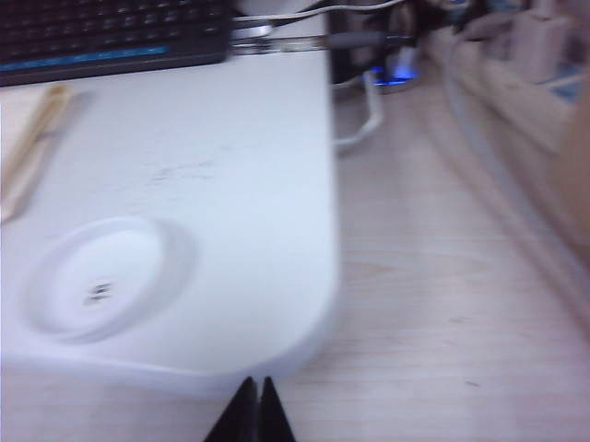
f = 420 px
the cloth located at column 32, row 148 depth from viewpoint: 27.9 cm
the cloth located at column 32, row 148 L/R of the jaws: left
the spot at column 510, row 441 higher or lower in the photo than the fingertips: lower
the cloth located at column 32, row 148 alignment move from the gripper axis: 17.2 cm left, 2.4 cm down
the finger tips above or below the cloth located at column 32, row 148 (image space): below
